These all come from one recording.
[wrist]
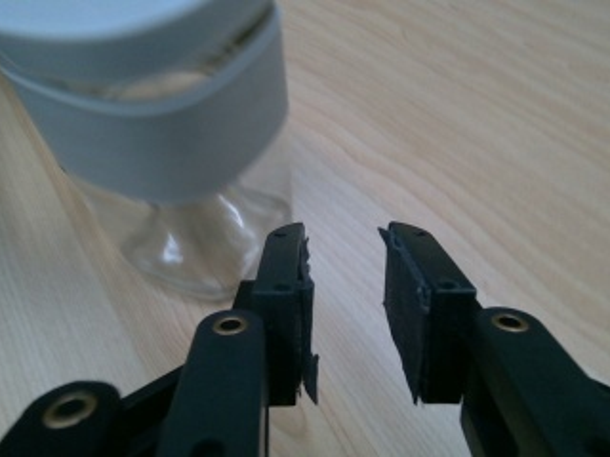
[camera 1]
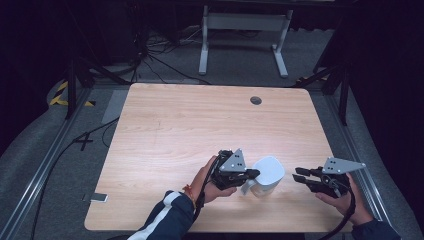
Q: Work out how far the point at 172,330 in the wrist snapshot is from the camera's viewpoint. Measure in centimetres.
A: 17.7
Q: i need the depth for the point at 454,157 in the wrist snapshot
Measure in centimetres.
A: 23.8
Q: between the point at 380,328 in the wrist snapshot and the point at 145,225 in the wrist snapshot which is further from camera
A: point at 145,225 in the wrist snapshot
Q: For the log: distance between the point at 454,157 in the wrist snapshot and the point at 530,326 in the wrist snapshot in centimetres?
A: 18.7
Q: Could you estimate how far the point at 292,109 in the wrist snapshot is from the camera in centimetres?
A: 26.6
